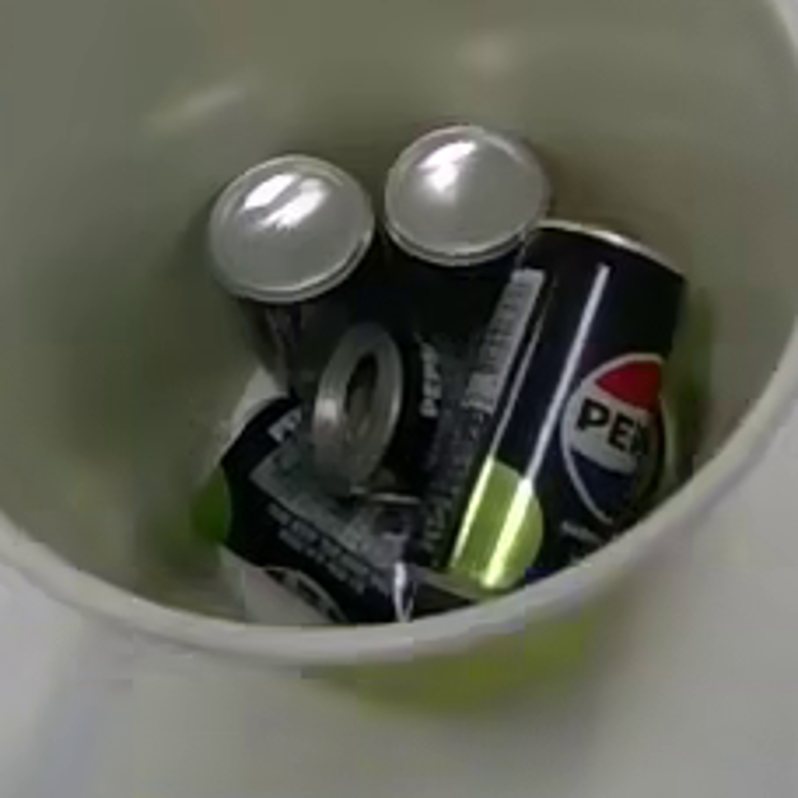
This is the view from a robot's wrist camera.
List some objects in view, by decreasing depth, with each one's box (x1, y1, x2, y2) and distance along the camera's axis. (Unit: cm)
- black Pepsi can: [214, 399, 413, 626], 41.5 cm
- black Pepsi can: [206, 154, 374, 399], 40.3 cm
- black Pepsi can: [382, 126, 550, 364], 38.5 cm
- black Pepsi can: [410, 220, 686, 602], 34.5 cm

